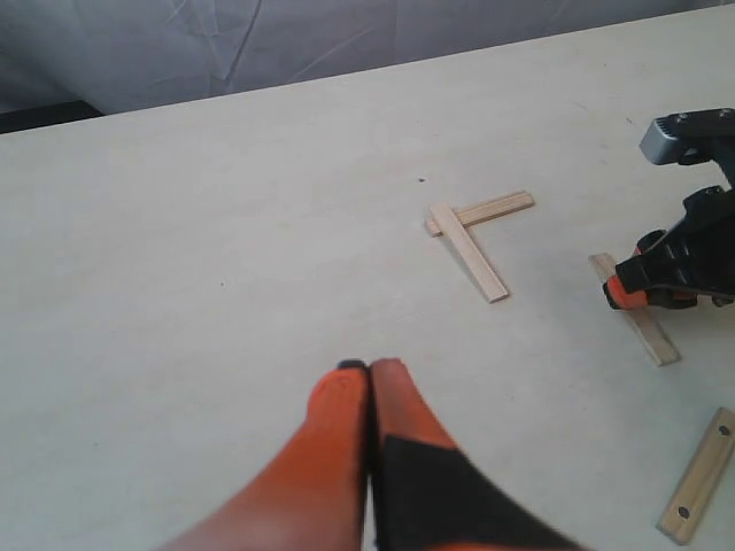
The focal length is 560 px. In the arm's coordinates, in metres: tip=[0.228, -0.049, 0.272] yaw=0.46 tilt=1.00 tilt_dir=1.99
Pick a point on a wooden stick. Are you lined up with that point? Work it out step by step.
Wooden stick: pixel (490, 286)
Spot straight below the gripper: below the image
Error right in the image ≈ 0.124 m
Error up in the image ≈ 0.221 m
Image right, in the arm's axes = (cos(yaw), sin(yaw)) = (cos(0.46), sin(0.46)) = (0.896, 0.444)
Image up, in the arm's axes = (-sin(yaw), cos(yaw)) = (-0.444, 0.896)
Move = error right · image right + error up · image up = 0.124 · (0.896, 0.444) + 0.221 · (-0.444, 0.896) = (0.013, 0.253) m
New position = tip + move = (0.228, -0.049) + (0.013, 0.253) = (0.241, 0.204) m
Distance to move = √(0.013² + 0.253²) = 0.253 m
Lined up (within 0.02 m)? 0.253 ≥ 0.02, so no
